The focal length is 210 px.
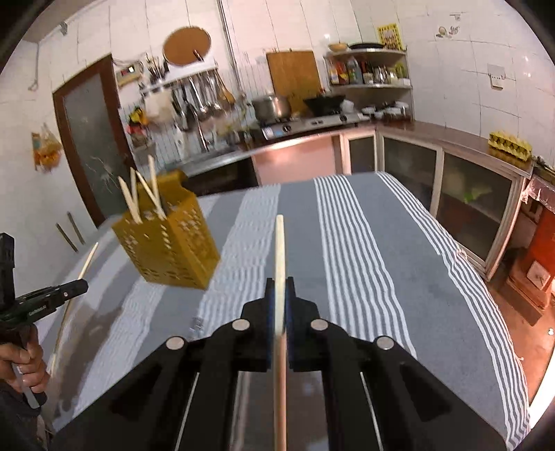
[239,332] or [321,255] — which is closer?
[239,332]

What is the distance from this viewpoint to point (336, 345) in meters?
0.063

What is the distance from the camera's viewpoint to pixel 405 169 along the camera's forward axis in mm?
1217

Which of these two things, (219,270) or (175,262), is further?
(219,270)

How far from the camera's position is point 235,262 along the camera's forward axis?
345 mm

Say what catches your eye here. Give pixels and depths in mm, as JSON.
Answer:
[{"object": "basket", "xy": [169, 246], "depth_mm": 268}]

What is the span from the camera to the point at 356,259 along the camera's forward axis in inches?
11.42

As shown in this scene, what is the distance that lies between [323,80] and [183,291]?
1.926m

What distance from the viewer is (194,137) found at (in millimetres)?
1399

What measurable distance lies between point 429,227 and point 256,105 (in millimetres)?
1253

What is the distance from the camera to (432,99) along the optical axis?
1114 millimetres

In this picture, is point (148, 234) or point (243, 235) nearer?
point (148, 234)

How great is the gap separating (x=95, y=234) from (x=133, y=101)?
1155mm

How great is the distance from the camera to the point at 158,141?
4.347 ft

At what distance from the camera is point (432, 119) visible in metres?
1.216

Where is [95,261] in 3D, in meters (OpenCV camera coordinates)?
(-0.511, 0.093, 0.429)

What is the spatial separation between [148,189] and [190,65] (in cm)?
145.1

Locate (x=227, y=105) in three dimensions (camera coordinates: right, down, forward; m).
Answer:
(-0.365, -0.893, 1.335)
